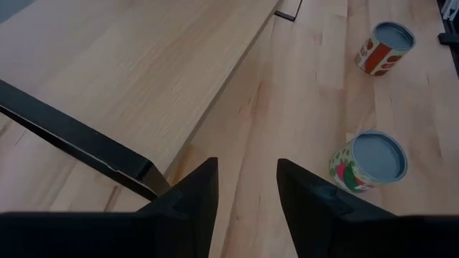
[INFO] remaining TCP advance to the low can at 368,164: 14 centimeters.
[INFO] the low can at 368,164 lateral offset from the fingertips: 15 centimeters to the right.
